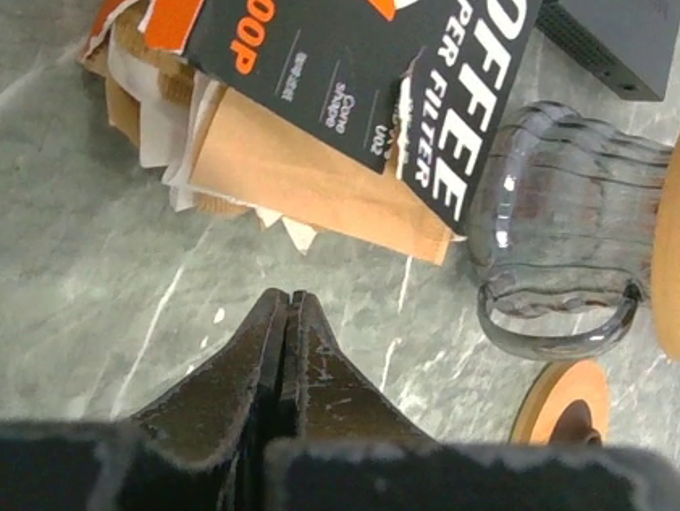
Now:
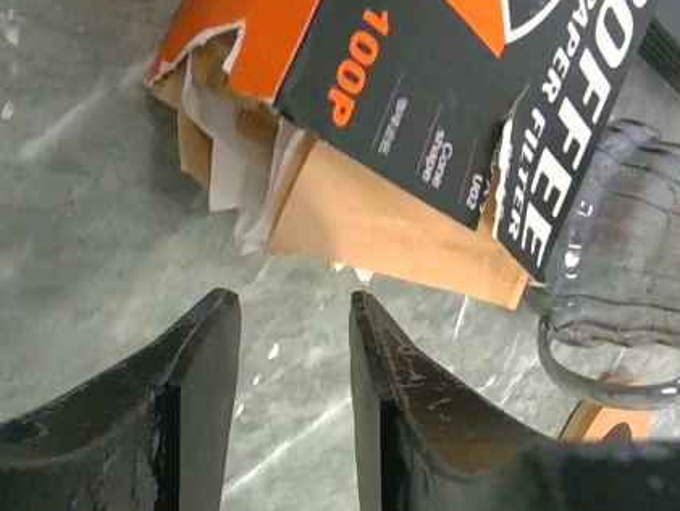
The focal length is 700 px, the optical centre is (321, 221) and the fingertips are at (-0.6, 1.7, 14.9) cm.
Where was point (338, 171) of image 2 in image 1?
[250, 121]
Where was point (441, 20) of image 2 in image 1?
out of view
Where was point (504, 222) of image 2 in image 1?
[409, 168]
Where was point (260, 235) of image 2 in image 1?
[184, 182]
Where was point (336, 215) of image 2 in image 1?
[253, 163]
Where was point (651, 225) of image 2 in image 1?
[572, 192]
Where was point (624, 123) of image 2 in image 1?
[544, 104]
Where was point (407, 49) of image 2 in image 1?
[302, 9]
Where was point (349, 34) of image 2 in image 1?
out of view
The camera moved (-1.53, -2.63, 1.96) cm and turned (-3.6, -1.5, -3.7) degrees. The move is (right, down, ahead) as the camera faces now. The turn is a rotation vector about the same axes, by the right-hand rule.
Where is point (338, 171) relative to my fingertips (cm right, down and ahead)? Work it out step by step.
Same point in image 1: (250, 121)
Lens distortion: small
Corrected for the turn = (250, 121) rotated by (3.6, 1.5, 3.7) degrees = (276, 72)
Parallax in y = 72 − 171 = -99 px
Pixels from centre = 72 − 221 = -149 px
Depth = (focal length × move down − pixels from centre × move ahead) / parallax = (700 × (-2.63) − (-149) × 1.96) / (-99) = (-1841 − (-292.04)) / (-99) = -1548.96 / (-99) = 15.6 cm
Right of the camera = (x − centre x) × depth / focal length = (338 − 321) × 15.6 / 700 = 0.4 cm
Down from the camera = (y − centre y) × depth / focal length = (171 − 221) × 15.6 / 700 = -1.1 cm
From the fingertips = (right, down, depth) − fingertips = (0.4, -1.1, 15.6) − (-0.6, 1.7, 14.9) = (1.0, -2.8, 0.7) cm
Between the fingers? no
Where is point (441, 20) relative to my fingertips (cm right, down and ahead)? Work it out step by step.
Same point in image 1: out of view, so can't triangulate
Estimated depth ≈ 15.5 cm
Right of the camera = (x − centre x) × depth / focal length = (441 − 321) × 15.5 / 700 = 2.7 cm
Down from the camera = (y − centre y) × depth / focal length = (20 − 221) × 15.5 / 700 = -4.5 cm
From the fingertips = (right, down, depth) − fingertips = (2.7, -4.5, 15.5) − (-0.6, 1.7, 14.9) = (3.3, -6.2, 0.6) cm
Between the fingers? no
